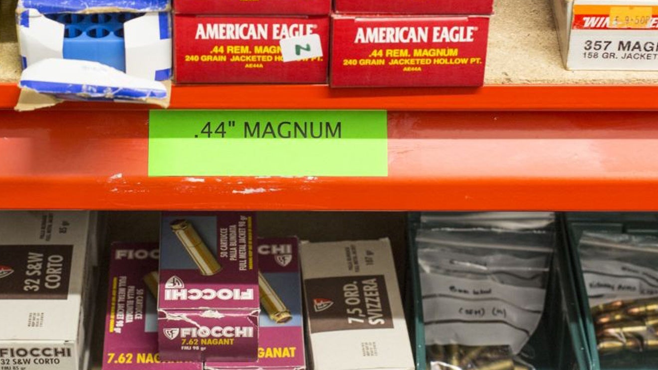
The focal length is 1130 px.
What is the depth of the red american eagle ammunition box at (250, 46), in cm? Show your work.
Endpoints: (173, 50), (328, 50)
Real size ≈ 7.4 cm
Size in pixels = 328 - 173 = 155 px
Distance from the camera = focal length * real size / size in pixels = 1130 * 7.4 / 155 = 53.9 cm
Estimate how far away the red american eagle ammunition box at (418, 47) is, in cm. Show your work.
Endpoints: (329, 51), (486, 52)
Real size ≈ 7.4 cm
Size in pixels = sqrt((486 - 329)^2 + (52 - 51)^2) = 157 px
Distance from the camera = focal length * real size / size in pixels = 1130 * 7.4 / 157 = 53.3 cm
